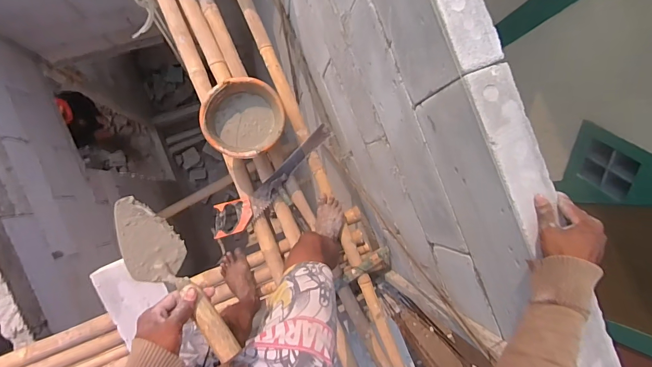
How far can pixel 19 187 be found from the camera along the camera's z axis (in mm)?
1562

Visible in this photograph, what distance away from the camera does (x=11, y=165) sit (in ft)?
5.131

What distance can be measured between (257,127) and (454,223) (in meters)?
0.705

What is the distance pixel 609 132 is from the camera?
2318mm

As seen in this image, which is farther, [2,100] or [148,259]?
[2,100]

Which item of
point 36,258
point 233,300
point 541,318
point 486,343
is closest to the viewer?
point 541,318

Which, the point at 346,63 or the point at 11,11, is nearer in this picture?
the point at 346,63

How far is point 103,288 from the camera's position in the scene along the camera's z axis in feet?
3.818

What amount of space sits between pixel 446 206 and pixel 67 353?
138.2 cm

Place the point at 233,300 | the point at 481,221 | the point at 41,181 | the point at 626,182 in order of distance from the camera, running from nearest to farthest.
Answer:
the point at 481,221
the point at 233,300
the point at 41,181
the point at 626,182

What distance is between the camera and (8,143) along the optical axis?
1.590 metres

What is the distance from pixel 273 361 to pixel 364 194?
851 millimetres

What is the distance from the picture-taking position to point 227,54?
50.11 inches

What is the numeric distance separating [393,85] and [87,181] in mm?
2106

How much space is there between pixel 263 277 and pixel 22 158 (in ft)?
4.230

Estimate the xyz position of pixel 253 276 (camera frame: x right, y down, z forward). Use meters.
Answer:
(-0.263, 0.337, 1.315)

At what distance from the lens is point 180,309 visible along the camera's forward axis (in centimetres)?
50.0

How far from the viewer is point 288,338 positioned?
2.017ft

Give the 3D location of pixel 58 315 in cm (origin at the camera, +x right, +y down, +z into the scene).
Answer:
(-107.5, 52.9, 145.2)

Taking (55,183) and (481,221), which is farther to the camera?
(55,183)

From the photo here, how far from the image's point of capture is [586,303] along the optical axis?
45.2cm

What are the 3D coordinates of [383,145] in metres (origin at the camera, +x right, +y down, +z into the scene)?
(0.155, -0.102, 0.973)

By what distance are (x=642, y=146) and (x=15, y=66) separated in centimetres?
346.9
